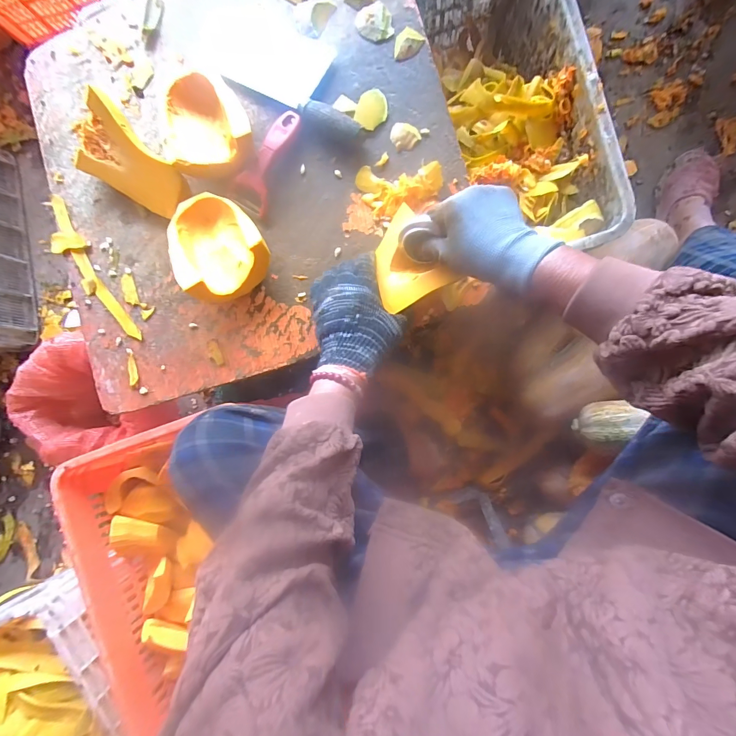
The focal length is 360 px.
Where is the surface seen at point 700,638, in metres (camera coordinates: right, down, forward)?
(0.162, 0.132, 0.175)

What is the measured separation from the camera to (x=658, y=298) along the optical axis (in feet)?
0.85

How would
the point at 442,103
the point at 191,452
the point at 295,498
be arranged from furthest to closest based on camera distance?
the point at 442,103 → the point at 191,452 → the point at 295,498

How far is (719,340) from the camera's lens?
0.792ft

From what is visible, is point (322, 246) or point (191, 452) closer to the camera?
point (191, 452)

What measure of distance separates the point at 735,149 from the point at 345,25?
765 millimetres

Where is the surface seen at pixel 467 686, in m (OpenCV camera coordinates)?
(0.054, 0.172, 0.193)

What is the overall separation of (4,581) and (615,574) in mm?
1251

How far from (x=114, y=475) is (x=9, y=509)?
0.50m

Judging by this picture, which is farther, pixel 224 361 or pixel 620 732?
pixel 224 361

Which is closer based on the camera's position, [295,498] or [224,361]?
[295,498]

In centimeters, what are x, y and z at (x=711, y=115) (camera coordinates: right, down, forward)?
(66.8, -49.1, 69.7)

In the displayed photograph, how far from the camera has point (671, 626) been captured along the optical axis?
0.19 meters

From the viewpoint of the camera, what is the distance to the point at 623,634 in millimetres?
155

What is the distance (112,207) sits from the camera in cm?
52.7

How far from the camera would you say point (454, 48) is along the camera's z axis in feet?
2.30

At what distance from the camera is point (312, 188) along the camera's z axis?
0.48m

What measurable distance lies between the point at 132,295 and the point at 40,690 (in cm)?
63.3

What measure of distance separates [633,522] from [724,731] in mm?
236

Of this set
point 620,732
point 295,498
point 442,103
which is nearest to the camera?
point 620,732

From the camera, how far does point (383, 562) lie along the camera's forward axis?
0.35m

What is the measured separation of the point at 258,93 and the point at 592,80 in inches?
17.26

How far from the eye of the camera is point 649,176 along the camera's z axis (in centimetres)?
70.7
